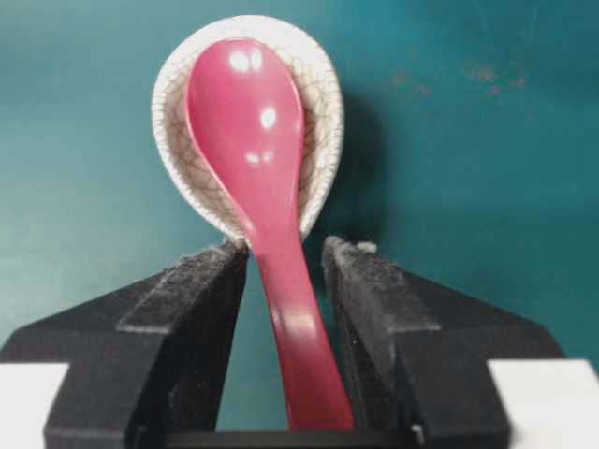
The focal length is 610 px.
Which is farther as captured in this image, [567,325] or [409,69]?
[409,69]

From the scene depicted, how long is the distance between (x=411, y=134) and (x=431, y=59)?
3.4 cm

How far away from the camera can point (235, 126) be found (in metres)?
0.19

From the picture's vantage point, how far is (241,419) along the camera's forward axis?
0.18 metres

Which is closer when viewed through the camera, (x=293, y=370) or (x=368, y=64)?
(x=293, y=370)

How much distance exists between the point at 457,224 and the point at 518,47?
2.99 inches

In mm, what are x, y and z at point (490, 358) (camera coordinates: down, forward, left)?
(18, 85, -27)

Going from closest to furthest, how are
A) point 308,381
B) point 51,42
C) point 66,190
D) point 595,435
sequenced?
point 595,435 < point 308,381 < point 66,190 < point 51,42

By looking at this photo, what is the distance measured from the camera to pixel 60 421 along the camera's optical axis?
7.4 cm

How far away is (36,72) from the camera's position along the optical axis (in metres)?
0.25

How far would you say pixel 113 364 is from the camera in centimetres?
8.5

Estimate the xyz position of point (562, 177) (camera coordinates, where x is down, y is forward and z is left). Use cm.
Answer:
(-1.8, 19.8, -8.7)

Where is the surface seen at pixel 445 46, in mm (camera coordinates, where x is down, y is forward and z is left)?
(-70, 227, -56)

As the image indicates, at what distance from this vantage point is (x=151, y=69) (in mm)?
243

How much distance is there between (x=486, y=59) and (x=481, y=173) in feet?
0.16

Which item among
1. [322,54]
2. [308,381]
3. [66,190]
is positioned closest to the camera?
[308,381]

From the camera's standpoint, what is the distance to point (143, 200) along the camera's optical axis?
0.713 ft

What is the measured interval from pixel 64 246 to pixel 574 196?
6.78 inches

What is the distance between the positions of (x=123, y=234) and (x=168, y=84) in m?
0.06

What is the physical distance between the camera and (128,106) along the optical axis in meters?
0.24

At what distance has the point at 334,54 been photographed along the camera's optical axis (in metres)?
0.23

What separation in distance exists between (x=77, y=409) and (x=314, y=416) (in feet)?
0.30

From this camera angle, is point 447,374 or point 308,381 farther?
point 308,381
